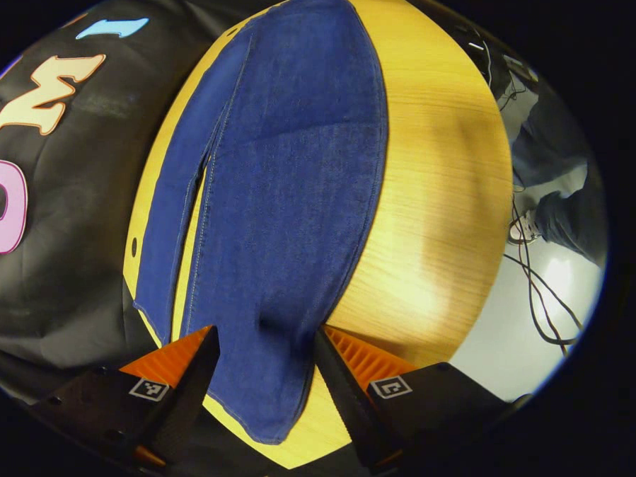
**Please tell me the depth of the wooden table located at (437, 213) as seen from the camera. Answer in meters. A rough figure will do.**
Its depth is about 0.11 m.

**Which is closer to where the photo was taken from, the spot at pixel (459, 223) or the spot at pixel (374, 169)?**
It looks like the spot at pixel (459, 223) is nearer.

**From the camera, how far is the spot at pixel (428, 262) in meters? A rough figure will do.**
Somewhere near 0.11 m.

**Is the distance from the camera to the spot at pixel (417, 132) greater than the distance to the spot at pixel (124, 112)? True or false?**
False

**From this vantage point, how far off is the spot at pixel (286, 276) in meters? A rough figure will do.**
Its depth is about 0.16 m.

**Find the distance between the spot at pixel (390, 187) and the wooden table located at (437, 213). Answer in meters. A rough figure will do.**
0.03 m or so.

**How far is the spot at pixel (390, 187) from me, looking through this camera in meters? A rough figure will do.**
That's 0.13 m.

